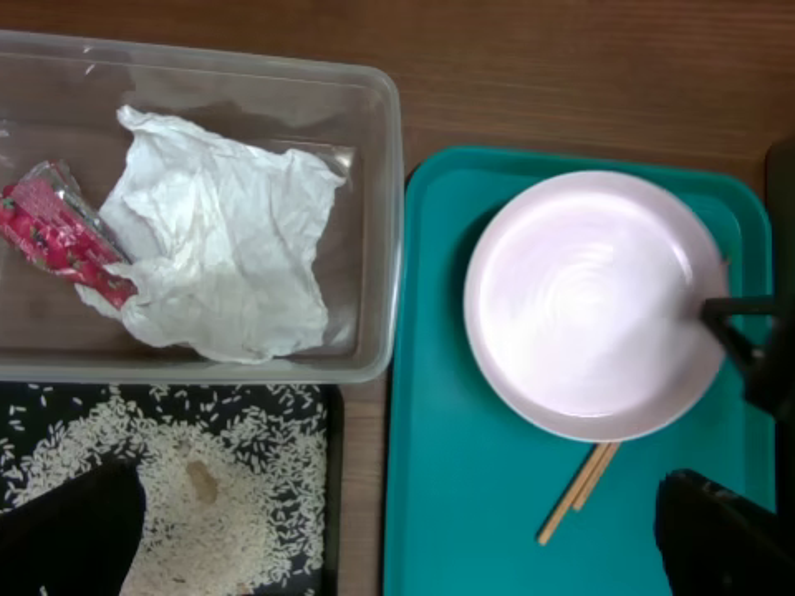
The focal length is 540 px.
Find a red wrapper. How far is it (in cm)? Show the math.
Pixel: (45, 221)
Opposite edges: (31, 262), (98, 219)
Apparent span = sqrt((98 - 31)**2 + (262 - 219)**2) = 80 px
Actual span ~ 4.9 cm
Depth = focal length * actual span / apparent span = 540 * 4.9 / 80 = 33.1 cm
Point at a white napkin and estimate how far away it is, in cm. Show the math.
Pixel: (214, 209)
Opposite edges: (102, 216), (309, 265)
Apparent span = sqrt((309 - 102)**2 + (265 - 216)**2) = 213 px
Actual span ~ 14.6 cm
Depth = focal length * actual span / apparent span = 540 * 14.6 / 213 = 37.0 cm
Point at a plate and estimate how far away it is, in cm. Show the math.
Pixel: (597, 267)
Opposite edges: (587, 439), (601, 173)
Apparent span = sqrt((601 - 587)**2 + (439 - 173)**2) = 266 px
Actual span ~ 19.7 cm
Depth = focal length * actual span / apparent span = 540 * 19.7 / 266 = 40.0 cm
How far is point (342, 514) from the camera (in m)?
0.38
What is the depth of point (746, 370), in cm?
34.3
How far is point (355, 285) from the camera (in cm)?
40.2
